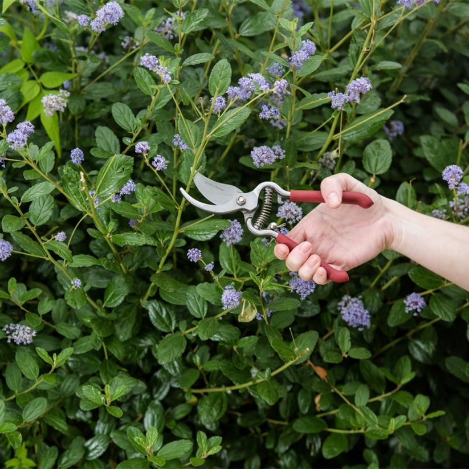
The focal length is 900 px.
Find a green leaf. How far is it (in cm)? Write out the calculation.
Position in the image: (366, 125)
Opposite edges: (342, 138), (393, 111)
Size in the image = √((393 − 342)² + (138 − 111)²) = 58 px
Real size ≈ 6.6 cm
Distance from the camera = focal length × real size / size in the image = 900 × 6.6 / 58 = 102.4 cm
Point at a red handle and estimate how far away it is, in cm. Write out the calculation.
Position in the image: (320, 199)
Opposite edges: (290, 195), (372, 201)
Size in the image = √((372 − 290)² + (201 − 195)²) = 82 px
Real size ≈ 8.8 cm
Distance from the camera = focal length × real size / size in the image = 900 × 8.8 / 82 = 96.6 cm
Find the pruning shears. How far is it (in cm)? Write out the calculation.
Position in the image: (251, 205)
Opposite edges: (181, 188), (369, 207)
Size in the image = √((369 − 181)² + (207 − 188)²) = 189 px
Real size ≈ 20.2 cm
Distance from the camera = focal length × real size / size in the image = 900 × 20.2 / 189 = 96.2 cm
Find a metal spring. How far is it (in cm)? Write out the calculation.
Position in the image: (264, 208)
Opposite edges: (258, 229), (270, 188)
Size in the image = √((270 − 258)² + (229 − 188)²) = 43 px
Real size ≈ 4.6 cm
Distance from the camera = focal length × real size / size in the image = 900 × 4.6 / 43 = 96.3 cm
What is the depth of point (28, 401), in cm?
100.4
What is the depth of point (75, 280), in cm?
97.8
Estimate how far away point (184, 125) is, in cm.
93.9
